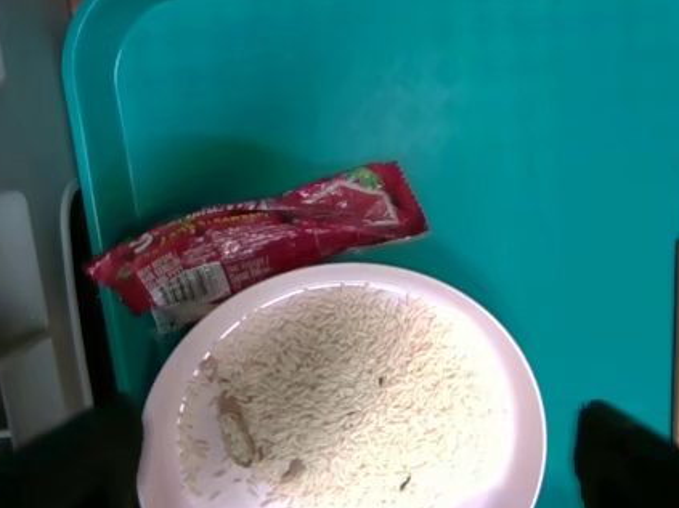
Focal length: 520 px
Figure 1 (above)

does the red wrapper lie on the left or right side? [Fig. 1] left
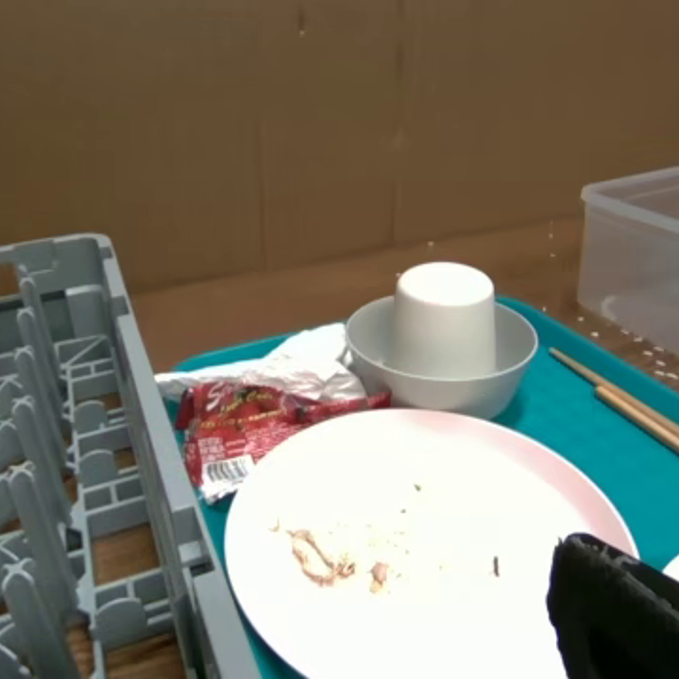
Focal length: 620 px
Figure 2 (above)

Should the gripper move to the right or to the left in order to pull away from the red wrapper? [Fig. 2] right
